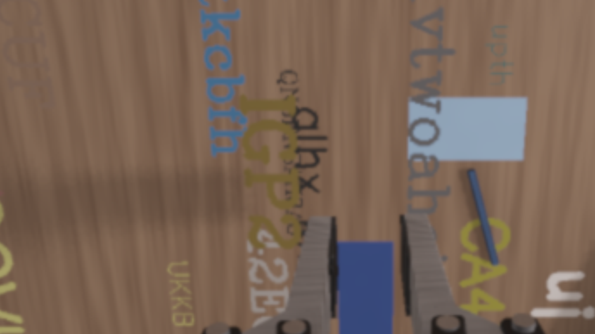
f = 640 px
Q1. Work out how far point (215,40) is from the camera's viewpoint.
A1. Approximately 20.9 centimetres

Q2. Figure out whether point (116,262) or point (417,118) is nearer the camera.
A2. Point (417,118)

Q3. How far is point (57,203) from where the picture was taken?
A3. Approximately 23.6 centimetres

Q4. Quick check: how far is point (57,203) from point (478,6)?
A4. Approximately 15.8 centimetres

